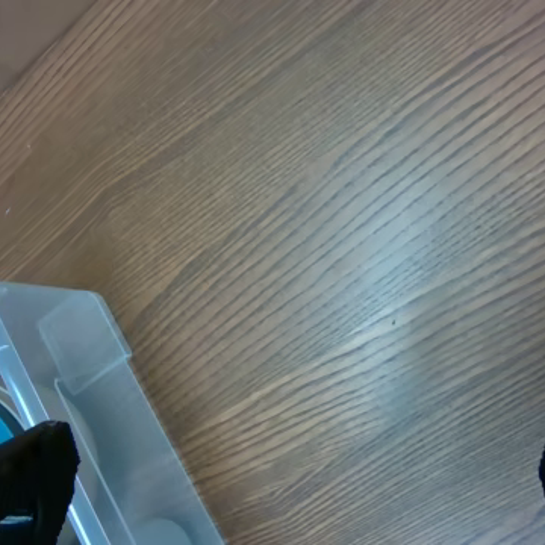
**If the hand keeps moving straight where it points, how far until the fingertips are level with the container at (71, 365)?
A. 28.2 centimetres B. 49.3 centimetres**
A

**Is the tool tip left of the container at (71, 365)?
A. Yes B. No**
B

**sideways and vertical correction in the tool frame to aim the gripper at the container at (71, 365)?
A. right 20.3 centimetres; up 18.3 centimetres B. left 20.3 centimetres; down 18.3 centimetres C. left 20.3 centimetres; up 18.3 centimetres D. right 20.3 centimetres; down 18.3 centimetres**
B

